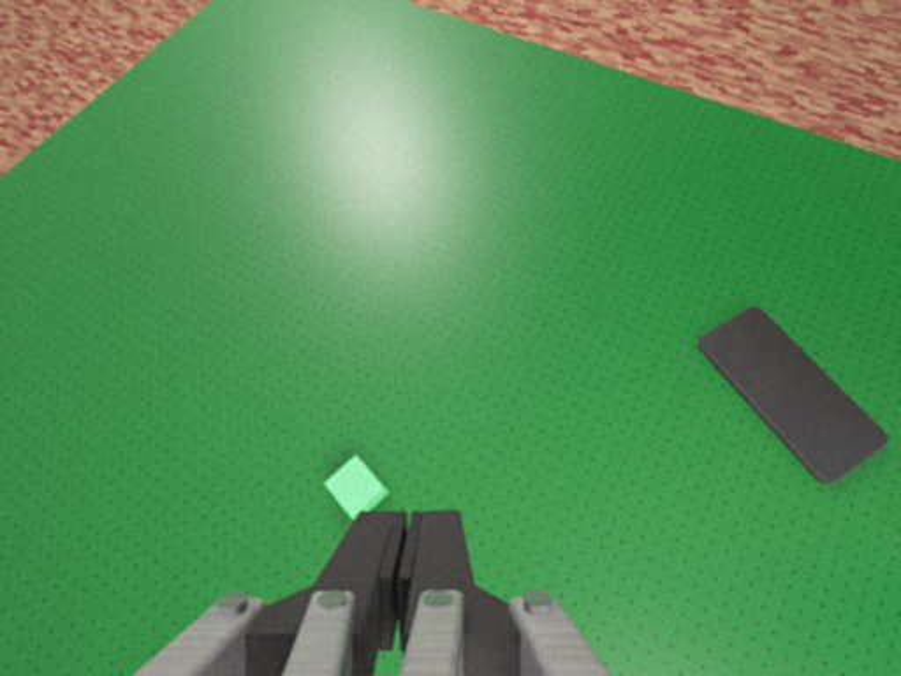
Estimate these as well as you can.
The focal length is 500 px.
[request] Give me the side offset to the phone at pixel column 792, row 395, measured from the fingertips. Reply in plain English.
[reply] For the fingers to line up with the phone at pixel column 792, row 395, the hand should shift 28.6 cm right.
[request] Is the block at pixel column 356, row 488 on the gripper's right or left side? Reply in plain English.
[reply] The lateral correction needed for the block at pixel column 356, row 488 is to the left.
[request] Please find the distance between the point at column 725, row 382 and the gripper's fingertips. Reply in plain English.
[reply] Straight-line range from the fingertips to the point at column 725, row 382: 38.7 cm.
